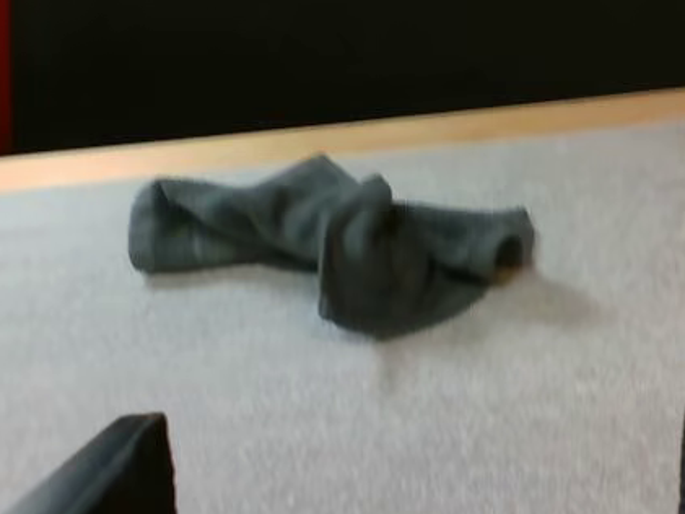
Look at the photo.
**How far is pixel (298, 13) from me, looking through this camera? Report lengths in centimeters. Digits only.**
102.7

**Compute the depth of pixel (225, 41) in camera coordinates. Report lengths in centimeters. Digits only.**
107.2

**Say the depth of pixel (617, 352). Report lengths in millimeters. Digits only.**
542

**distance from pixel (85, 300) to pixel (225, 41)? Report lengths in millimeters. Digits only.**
473

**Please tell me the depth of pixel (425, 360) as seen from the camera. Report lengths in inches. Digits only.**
22.3

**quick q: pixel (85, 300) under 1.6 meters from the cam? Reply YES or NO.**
YES

